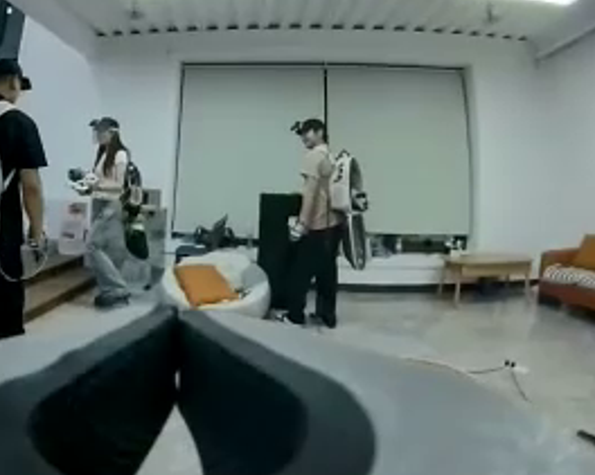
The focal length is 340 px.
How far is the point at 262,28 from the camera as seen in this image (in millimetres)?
3467

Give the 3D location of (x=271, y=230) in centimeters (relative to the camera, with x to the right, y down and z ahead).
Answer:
(-23.0, -5.7, 321.1)

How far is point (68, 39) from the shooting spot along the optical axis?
2.70 metres

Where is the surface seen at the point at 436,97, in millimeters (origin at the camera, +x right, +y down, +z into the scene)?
(1757, -1570, 4042)

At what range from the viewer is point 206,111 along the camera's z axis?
3806 mm

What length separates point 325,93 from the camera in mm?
3922

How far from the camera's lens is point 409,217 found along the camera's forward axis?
423.9 cm

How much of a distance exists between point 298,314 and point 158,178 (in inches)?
84.78

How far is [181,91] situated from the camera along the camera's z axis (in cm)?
372.6

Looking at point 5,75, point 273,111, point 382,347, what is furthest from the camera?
point 273,111

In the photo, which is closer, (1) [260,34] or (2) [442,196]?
(1) [260,34]

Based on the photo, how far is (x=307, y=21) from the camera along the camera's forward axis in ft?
10.99

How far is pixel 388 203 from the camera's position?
4194mm

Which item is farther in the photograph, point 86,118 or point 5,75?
point 86,118

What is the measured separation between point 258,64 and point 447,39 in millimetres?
2331

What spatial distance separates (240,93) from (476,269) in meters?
3.22

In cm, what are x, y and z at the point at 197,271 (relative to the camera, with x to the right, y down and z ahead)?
(-84.4, 31.7, 295.1)

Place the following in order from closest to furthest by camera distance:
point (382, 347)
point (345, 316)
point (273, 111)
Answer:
point (382, 347) < point (345, 316) < point (273, 111)

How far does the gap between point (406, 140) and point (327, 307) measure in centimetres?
224.1

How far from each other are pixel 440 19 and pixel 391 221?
232.1cm

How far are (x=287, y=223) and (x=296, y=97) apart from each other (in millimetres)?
1661

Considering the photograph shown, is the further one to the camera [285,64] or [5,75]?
[285,64]

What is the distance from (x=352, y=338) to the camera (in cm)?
284.0
